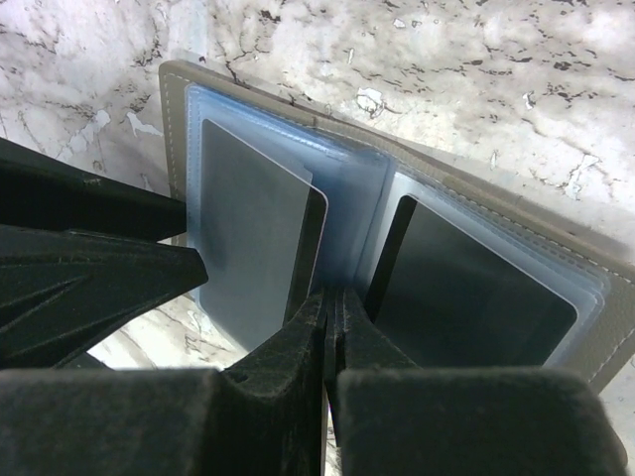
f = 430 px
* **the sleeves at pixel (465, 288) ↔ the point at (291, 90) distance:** 79 millimetres
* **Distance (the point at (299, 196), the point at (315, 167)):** 12 millimetres
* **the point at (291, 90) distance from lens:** 133 millimetres
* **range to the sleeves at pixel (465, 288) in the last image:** 120 millimetres
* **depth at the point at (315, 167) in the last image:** 132 millimetres
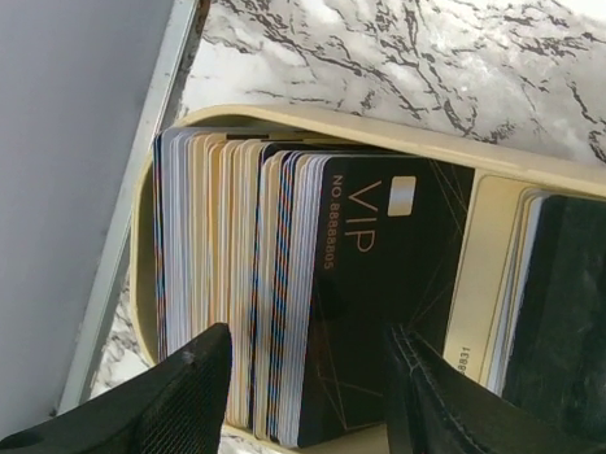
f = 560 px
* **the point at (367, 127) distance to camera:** 147 millimetres
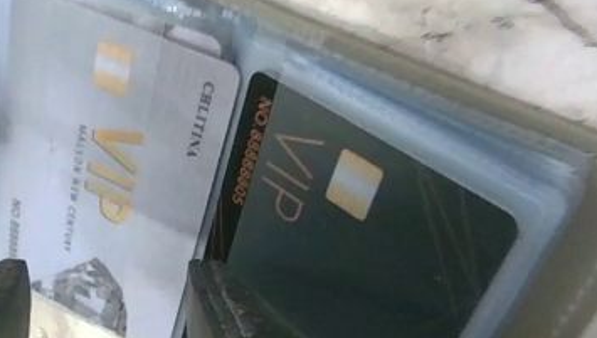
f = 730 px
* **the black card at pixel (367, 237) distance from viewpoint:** 136 millimetres
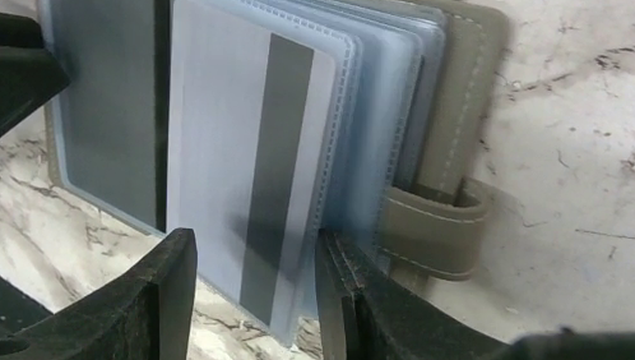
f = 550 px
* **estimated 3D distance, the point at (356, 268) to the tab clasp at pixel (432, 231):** 38 millimetres
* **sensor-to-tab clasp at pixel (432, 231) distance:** 142 millimetres
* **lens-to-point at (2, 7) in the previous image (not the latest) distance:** 155 millimetres
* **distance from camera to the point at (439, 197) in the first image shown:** 118 millimetres
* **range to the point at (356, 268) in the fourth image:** 110 millimetres
